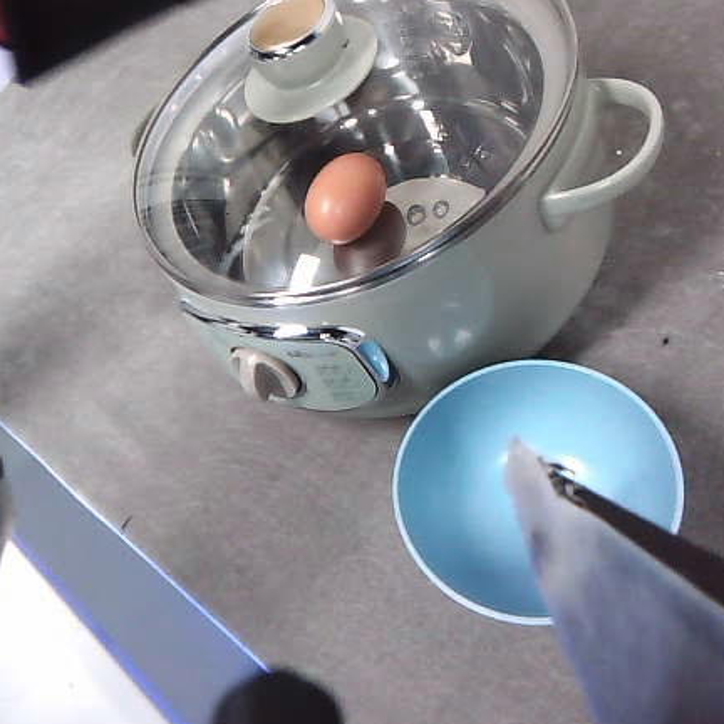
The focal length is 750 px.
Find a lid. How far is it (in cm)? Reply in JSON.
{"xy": [455, 67], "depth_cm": 42.4}
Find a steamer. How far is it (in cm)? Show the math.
Position in the image: (471, 309)
Opposite edges: (213, 343), (572, 18)
Apparent span = √((572 - 213)² + (343 - 18)²) = 484 px
Actual span ≈ 22.8 cm
Depth = focal length · actual span / apparent span = 750 · 22.8 / 484 = 35.3 cm
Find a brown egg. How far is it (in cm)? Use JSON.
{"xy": [346, 198], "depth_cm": 42.9}
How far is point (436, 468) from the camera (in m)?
0.381
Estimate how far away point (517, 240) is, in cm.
33.2
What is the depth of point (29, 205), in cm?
73.0
